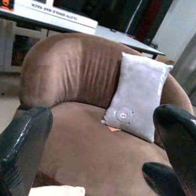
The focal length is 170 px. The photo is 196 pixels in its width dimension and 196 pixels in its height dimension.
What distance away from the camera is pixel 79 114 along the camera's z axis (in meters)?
0.849

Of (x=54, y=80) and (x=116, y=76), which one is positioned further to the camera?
(x=116, y=76)

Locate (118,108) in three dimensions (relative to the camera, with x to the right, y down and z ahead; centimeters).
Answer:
(10.0, 5.4, 82.7)

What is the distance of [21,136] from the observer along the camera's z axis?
0.211ft

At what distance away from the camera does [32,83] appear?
690mm

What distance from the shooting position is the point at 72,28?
1.008m

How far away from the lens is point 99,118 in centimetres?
88.0

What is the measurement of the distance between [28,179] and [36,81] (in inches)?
26.60

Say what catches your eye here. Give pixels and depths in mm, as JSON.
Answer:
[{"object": "brown sofa", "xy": [61, 77], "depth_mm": 820}, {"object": "grey cushion", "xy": [136, 98], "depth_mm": 822}]

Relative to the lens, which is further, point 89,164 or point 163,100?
point 163,100

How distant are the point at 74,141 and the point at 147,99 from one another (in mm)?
417

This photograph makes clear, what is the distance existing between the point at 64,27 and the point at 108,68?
0.340 m

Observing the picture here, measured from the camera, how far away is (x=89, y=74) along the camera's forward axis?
0.933 m

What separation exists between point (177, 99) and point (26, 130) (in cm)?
94.3

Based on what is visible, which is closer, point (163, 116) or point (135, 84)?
point (163, 116)

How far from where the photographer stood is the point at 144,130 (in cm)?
83.0

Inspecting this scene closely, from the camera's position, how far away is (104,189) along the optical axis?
573 millimetres

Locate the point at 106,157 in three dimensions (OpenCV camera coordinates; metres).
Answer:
(0.031, 0.235, 0.648)
